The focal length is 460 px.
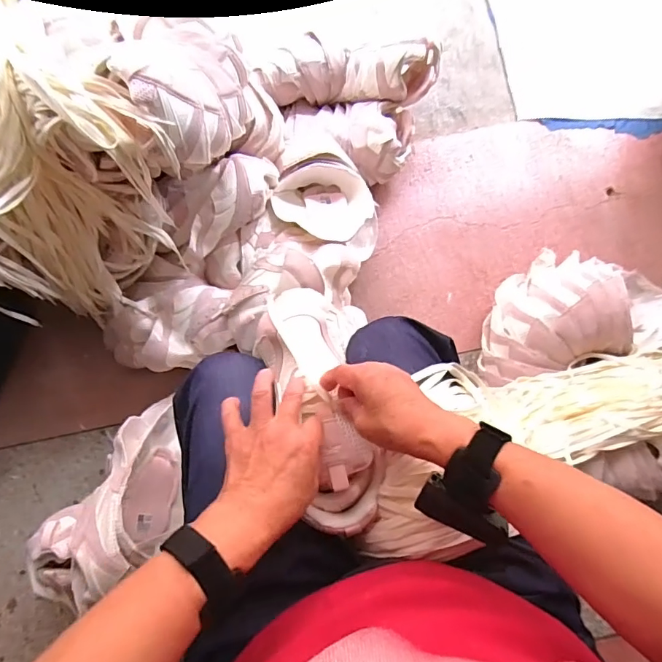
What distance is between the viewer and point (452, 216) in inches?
39.59

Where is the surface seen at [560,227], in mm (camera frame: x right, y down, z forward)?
(505, -227, 1006)

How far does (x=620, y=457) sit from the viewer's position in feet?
2.414

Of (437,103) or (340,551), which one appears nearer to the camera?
(340,551)

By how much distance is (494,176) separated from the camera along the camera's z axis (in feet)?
3.396

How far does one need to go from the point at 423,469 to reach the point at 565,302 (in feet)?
1.660

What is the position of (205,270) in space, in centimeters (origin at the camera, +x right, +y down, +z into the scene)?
(-23.6, -11.3, 85.8)

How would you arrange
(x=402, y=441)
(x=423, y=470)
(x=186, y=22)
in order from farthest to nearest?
1. (x=186, y=22)
2. (x=423, y=470)
3. (x=402, y=441)

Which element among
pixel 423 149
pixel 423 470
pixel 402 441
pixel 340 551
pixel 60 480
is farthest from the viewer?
pixel 423 149

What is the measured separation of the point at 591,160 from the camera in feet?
3.390

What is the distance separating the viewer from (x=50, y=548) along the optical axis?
2.057 ft

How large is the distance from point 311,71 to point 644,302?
81.0 centimetres

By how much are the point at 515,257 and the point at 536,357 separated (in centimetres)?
27.6

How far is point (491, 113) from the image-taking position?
108.9cm

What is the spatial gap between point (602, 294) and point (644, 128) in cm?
54.2

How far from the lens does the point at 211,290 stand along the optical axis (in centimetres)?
80.9

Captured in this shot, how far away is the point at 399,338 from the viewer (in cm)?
49.8

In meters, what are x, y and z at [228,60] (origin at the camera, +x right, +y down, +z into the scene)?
(-0.147, -0.387, 0.653)

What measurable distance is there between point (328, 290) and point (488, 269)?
0.406 m

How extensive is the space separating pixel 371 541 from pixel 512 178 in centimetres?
88.8

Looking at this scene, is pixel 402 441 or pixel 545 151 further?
pixel 545 151

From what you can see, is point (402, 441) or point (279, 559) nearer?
point (402, 441)

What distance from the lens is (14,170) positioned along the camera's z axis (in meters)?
0.577
